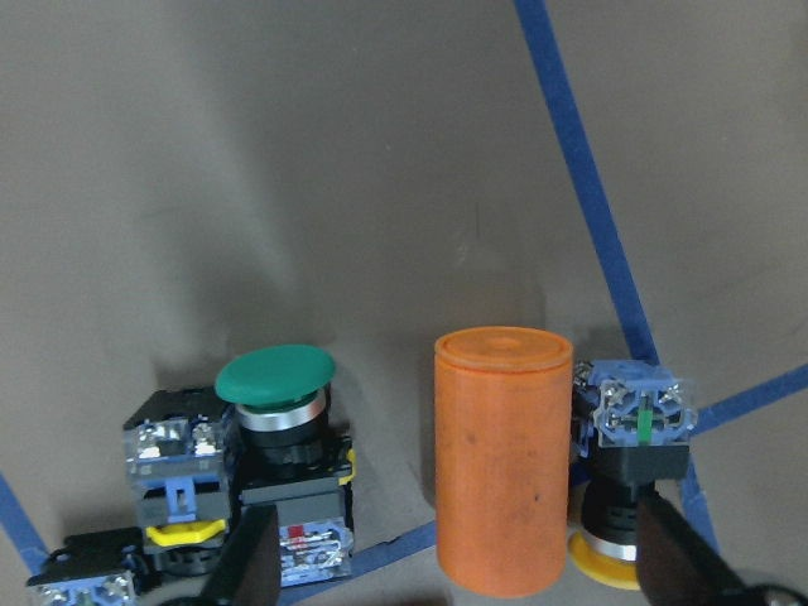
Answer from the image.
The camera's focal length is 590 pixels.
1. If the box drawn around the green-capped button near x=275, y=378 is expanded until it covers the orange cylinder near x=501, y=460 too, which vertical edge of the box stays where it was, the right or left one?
left
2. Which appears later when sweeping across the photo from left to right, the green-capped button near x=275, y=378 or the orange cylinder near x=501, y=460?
the orange cylinder
